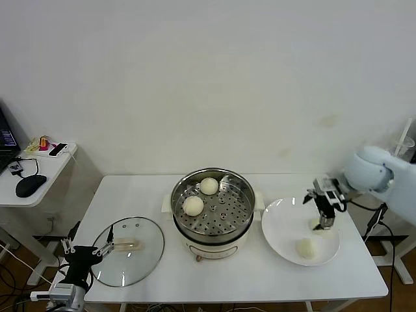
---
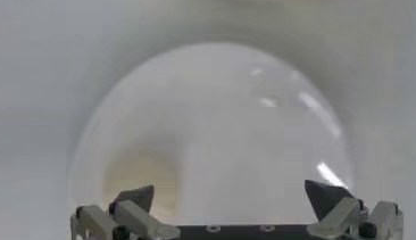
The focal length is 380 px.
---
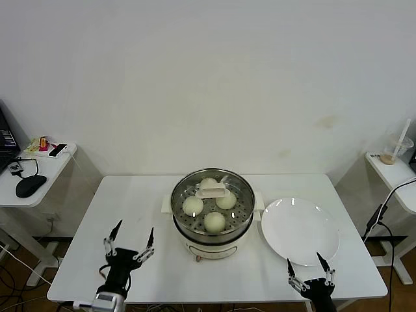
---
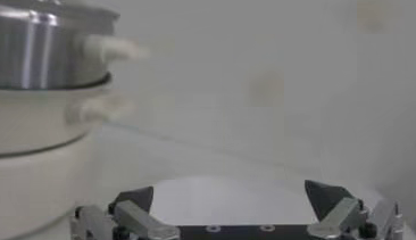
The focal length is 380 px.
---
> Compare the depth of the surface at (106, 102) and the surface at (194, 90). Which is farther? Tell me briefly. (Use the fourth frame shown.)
I think the surface at (194, 90).
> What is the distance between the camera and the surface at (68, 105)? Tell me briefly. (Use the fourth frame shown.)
It's about 13.4 inches away.
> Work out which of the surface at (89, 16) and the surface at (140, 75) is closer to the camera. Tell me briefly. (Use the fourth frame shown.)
That would be the surface at (89, 16).
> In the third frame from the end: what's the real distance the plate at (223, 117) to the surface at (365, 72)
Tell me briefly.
About 7.7 inches, straight-line.
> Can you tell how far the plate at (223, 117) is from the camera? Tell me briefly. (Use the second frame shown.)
The plate at (223, 117) sits about 16.5 inches away.
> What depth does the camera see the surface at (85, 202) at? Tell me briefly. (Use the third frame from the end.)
Its depth is about 15.0 inches.
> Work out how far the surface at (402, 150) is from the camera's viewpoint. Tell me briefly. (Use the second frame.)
18.9 inches.
